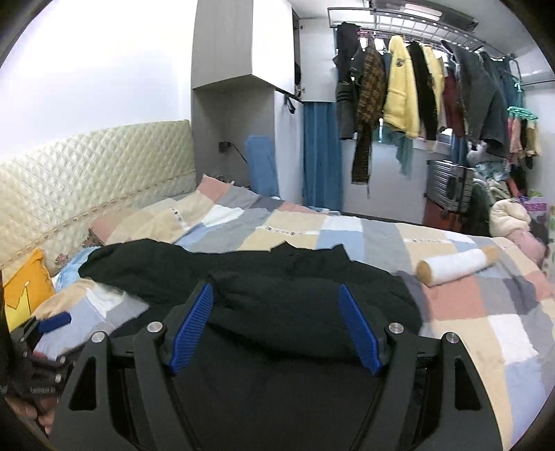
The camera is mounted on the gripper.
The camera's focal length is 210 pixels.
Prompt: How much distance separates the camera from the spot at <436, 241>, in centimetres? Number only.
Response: 67.1

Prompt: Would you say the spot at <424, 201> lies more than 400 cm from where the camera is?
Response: no

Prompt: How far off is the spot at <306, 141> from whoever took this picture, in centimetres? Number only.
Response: 206.7

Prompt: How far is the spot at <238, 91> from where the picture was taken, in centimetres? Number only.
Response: 135.7

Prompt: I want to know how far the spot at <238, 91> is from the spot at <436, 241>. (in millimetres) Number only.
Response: 1577

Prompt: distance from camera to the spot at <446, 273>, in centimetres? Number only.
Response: 42.9

